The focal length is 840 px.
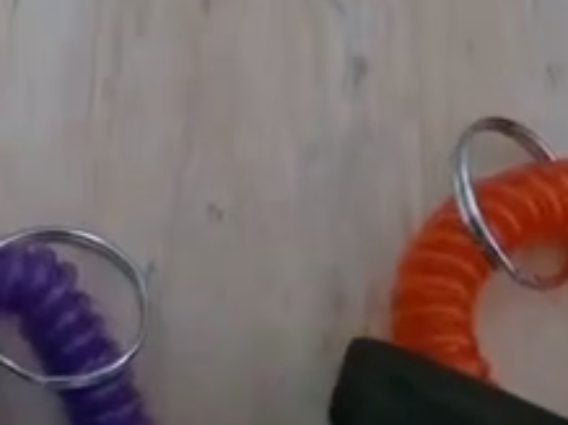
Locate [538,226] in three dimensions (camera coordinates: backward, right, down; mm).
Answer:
(-115, 31, 2)

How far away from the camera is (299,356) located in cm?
10.7

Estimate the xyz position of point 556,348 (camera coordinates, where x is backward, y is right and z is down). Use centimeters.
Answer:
(-11.7, 3.3, 1.7)

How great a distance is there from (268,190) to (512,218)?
30 millimetres

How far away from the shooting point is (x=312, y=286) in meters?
0.109

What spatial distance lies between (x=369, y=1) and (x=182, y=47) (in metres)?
0.027

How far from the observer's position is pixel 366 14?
0.391 feet

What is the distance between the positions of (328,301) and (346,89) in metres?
0.028

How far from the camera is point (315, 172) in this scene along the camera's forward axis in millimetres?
113

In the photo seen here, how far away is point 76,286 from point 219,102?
0.031 meters

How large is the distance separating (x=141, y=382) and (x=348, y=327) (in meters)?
0.027

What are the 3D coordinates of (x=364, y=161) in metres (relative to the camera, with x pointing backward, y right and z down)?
(-0.115, 0.010, -0.007)

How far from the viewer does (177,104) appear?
11.0 cm

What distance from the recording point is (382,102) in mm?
117

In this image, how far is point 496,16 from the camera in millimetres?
124

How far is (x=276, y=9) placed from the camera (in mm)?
116

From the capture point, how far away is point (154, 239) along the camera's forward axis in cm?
10.5
